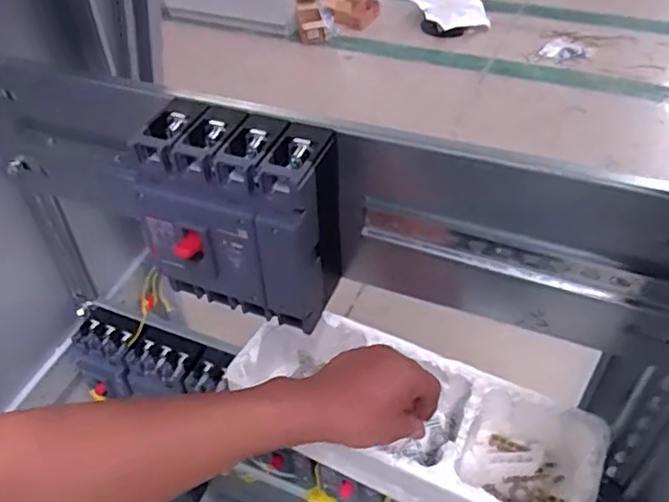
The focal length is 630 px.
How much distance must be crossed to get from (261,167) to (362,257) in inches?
5.72

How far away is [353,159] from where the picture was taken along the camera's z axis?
473 mm

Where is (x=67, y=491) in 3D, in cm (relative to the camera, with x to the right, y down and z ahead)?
(-16.6, 15.0, 38.3)

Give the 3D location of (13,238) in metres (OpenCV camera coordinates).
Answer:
(-0.384, -0.015, 0.733)

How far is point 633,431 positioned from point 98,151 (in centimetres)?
54.3

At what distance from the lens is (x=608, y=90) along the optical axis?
8.407 feet

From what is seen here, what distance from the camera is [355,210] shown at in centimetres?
50.8

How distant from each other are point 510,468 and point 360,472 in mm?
142

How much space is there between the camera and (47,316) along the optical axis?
0.830m

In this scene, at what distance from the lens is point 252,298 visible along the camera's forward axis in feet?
1.668

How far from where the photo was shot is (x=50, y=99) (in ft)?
1.828

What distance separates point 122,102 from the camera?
1.696 ft

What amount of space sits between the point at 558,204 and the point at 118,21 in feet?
2.360

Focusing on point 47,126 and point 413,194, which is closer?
point 413,194

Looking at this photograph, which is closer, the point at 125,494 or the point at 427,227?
the point at 125,494

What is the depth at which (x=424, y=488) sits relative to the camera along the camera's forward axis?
22.14 inches

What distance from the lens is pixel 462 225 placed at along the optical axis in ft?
1.563

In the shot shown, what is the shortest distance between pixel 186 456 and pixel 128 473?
1.55 inches

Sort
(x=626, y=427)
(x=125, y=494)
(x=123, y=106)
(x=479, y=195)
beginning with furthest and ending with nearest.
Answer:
(x=626, y=427)
(x=123, y=106)
(x=479, y=195)
(x=125, y=494)

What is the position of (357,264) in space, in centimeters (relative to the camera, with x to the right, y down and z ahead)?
(1.9, 1.1, 54.7)

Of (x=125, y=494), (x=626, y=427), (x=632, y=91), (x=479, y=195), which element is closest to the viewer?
(x=125, y=494)

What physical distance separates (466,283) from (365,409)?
131mm

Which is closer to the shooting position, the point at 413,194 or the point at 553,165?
the point at 553,165
